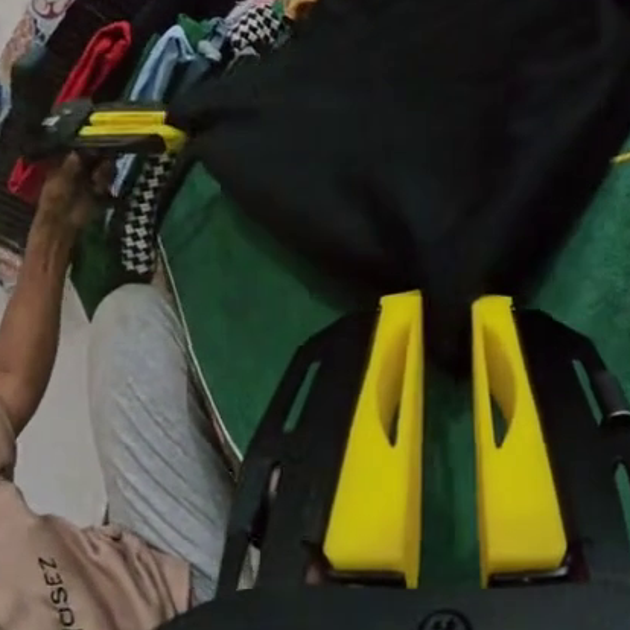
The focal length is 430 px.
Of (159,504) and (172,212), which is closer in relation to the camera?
(159,504)

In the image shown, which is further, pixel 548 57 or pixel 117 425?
pixel 117 425

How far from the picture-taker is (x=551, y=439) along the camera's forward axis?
0.068m

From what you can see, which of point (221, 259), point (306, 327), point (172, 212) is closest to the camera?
point (306, 327)

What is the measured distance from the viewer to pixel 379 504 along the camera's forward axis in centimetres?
6.9

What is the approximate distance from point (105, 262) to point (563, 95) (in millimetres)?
715

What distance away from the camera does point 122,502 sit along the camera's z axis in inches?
18.72

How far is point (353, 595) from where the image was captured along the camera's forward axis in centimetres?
5.0

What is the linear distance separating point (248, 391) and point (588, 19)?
34.0 cm

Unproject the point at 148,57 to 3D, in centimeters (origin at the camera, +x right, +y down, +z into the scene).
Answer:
(-27.4, -37.0, 57.1)

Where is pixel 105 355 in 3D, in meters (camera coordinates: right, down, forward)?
(-0.258, 0.048, 0.507)

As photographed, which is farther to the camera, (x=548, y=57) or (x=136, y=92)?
(x=136, y=92)

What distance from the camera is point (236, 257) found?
414mm

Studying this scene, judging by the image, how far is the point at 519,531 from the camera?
0.187 feet

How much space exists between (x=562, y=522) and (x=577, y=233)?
168 millimetres

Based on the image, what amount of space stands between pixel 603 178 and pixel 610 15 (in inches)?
3.98

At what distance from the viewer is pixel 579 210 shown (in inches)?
7.00

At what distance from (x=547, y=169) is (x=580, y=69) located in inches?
2.67

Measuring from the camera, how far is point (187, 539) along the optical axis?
0.462 meters

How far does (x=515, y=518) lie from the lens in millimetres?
59

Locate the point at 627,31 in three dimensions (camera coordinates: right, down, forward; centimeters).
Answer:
(15.8, -16.1, 15.8)

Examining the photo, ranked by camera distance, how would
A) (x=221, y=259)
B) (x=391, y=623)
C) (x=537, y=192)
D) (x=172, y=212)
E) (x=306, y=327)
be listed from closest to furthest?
(x=391, y=623)
(x=537, y=192)
(x=306, y=327)
(x=221, y=259)
(x=172, y=212)

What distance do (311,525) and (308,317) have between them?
0.232m
